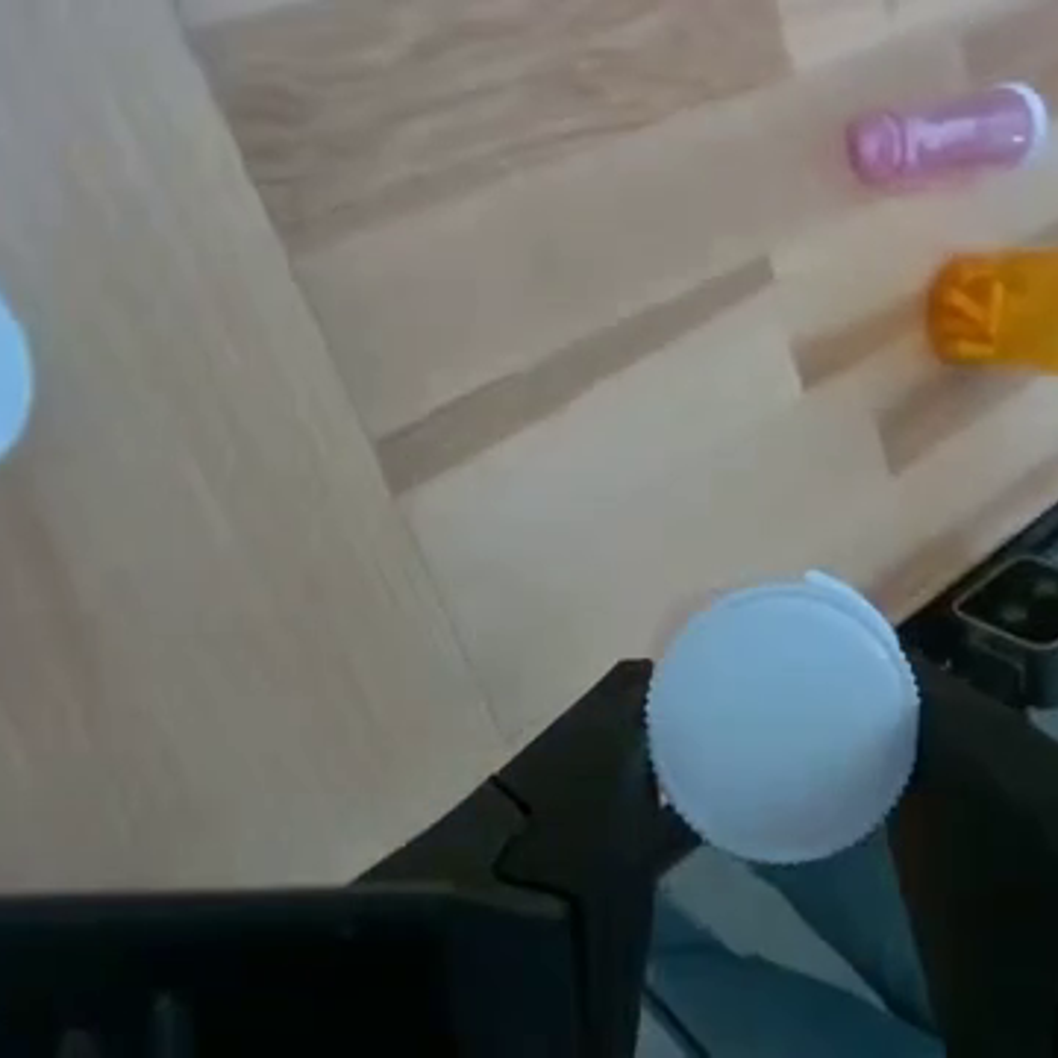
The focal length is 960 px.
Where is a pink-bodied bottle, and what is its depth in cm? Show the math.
Position in the image: (930, 145)
Opposite edges: (942, 103), (957, 175)
Size in pixels = √((957 - 942)² + (175 - 103)²) = 74 px
Real size ≈ 2.2 cm
Depth = focal length · real size / size in pixels = 960 · 2.2 / 74 = 28.5 cm
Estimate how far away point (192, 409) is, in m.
0.161
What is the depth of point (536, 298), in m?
0.240
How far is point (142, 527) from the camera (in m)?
0.160
